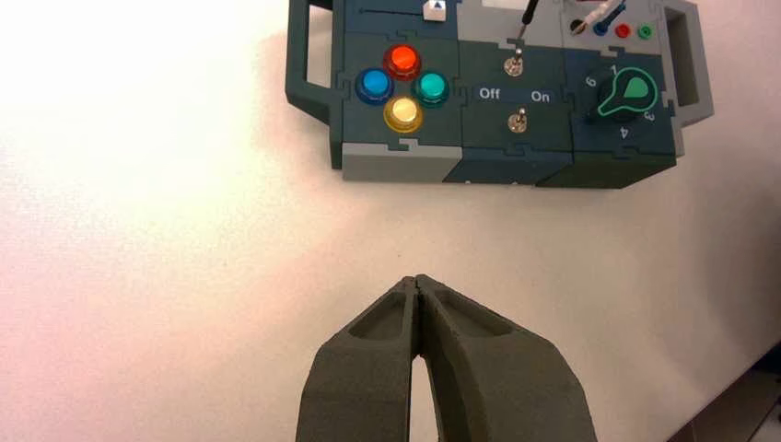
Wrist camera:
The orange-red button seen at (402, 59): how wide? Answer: About 31 mm across.
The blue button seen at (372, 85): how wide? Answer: About 30 mm across.
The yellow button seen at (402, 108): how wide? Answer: About 31 mm across.
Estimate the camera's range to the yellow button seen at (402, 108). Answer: Around 323 mm.
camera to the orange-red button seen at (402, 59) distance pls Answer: It's 330 mm away.
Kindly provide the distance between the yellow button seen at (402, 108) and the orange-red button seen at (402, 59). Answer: They're about 43 mm apart.
